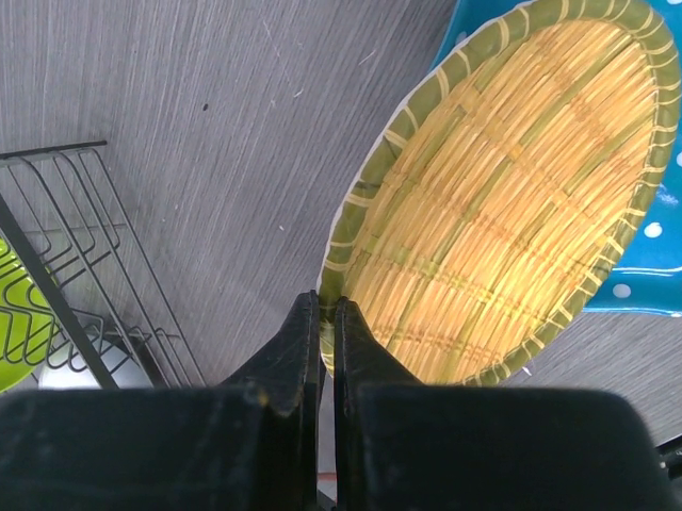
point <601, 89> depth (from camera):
15.9 cm.
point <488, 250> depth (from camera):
18.3 cm.
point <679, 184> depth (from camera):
21.5 cm.
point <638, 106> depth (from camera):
17.0 cm.
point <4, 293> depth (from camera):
40.1 cm.
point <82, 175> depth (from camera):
37.7 cm.
